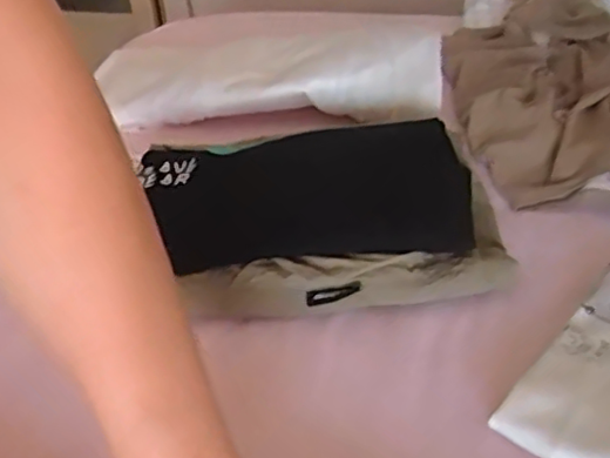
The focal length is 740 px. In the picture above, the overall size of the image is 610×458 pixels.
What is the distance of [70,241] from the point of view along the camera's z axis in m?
0.292

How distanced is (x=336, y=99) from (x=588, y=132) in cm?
21.7

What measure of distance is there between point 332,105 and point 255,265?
0.208 meters

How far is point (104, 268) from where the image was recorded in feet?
0.981

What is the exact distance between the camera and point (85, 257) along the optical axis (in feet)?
0.968

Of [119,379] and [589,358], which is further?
[589,358]

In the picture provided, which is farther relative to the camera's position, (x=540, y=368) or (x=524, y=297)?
(x=524, y=297)

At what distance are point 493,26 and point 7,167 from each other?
25.71 inches

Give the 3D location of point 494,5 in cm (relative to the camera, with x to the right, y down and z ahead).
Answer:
(21.6, -25.5, 83.4)

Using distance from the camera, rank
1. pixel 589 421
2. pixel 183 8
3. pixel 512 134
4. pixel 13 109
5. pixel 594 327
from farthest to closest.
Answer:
pixel 183 8, pixel 512 134, pixel 594 327, pixel 589 421, pixel 13 109

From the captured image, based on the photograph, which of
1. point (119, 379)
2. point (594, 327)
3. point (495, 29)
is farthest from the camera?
point (495, 29)

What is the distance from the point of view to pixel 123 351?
31.1cm

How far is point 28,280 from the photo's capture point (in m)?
0.299

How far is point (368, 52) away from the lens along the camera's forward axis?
670 millimetres

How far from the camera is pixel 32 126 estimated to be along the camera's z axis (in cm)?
27.9

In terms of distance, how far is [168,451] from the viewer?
0.327 metres

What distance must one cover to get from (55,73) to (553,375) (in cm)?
31.4

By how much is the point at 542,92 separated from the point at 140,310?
521 mm

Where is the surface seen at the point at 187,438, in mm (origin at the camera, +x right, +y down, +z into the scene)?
(-51, 91, 331)

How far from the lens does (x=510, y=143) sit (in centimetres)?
62.8

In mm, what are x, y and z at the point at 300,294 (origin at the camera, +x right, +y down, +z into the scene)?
(-2, 43, 494)

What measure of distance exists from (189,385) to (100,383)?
0.122 ft
